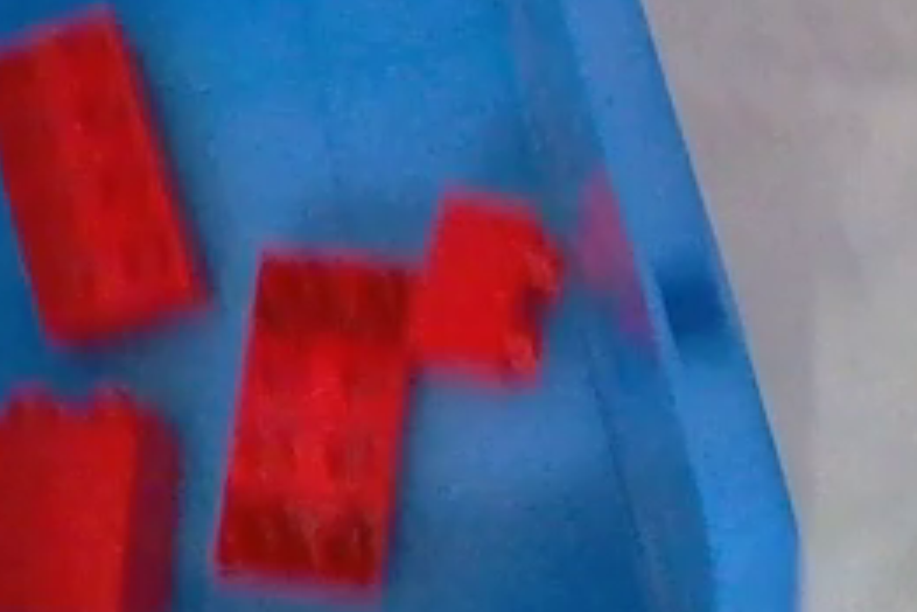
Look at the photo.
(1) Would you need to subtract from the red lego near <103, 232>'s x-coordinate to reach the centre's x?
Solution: no
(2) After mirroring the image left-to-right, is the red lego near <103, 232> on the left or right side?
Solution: right
